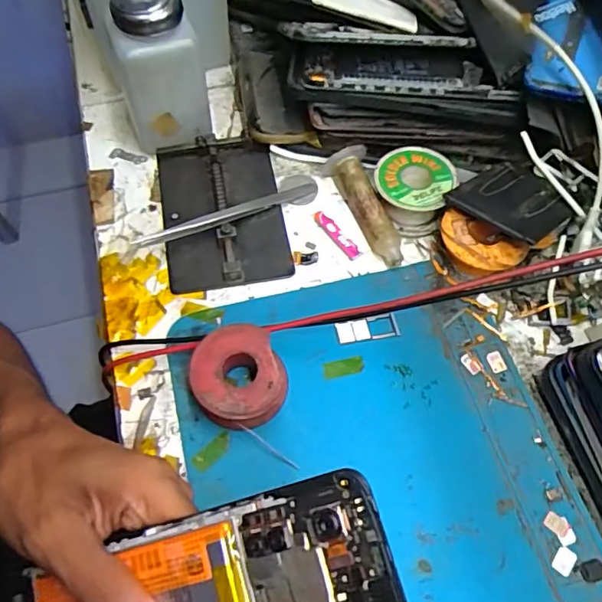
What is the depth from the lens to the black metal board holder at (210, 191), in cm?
35.6
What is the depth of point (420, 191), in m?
0.343
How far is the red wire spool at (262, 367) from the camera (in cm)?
29.3
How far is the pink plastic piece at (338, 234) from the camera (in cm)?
35.7
